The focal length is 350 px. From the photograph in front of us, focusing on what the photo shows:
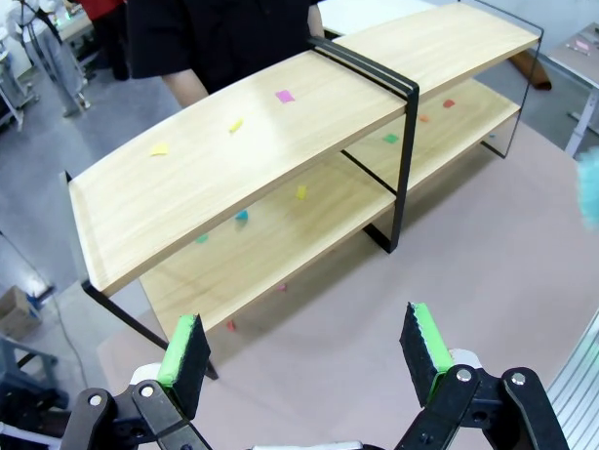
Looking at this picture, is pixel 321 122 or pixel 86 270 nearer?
pixel 86 270

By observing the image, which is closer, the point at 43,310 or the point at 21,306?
the point at 21,306

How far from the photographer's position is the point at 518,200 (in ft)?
2.263

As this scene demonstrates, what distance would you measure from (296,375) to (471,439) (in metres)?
0.314

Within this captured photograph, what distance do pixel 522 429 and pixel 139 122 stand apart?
122.66 inches

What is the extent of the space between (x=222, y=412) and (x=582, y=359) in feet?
2.160

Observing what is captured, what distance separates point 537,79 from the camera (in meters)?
2.182

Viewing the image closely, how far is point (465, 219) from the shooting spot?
682 mm

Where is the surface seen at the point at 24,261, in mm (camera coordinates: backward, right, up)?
(-1994, -1975, -253)

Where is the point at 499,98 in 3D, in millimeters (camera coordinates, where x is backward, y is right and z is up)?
(-657, 437, 279)

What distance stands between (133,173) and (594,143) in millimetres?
2708

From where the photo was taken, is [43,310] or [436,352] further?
[43,310]

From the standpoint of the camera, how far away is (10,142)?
3.125 m

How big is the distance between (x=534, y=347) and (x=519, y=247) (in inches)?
8.34

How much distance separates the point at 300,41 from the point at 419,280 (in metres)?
0.601

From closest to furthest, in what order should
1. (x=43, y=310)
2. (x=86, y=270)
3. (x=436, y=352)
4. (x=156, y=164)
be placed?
(x=436, y=352) → (x=86, y=270) → (x=156, y=164) → (x=43, y=310)

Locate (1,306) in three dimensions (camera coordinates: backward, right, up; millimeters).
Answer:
(-1554, -1807, -483)

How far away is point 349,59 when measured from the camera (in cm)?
43.5

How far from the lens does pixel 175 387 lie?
0.317 ft

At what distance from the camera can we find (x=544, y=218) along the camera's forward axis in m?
0.654

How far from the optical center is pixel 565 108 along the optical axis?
6.701 feet

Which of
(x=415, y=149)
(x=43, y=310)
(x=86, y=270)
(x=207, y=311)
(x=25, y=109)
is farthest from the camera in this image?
(x=25, y=109)

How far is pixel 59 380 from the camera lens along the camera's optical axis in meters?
1.473
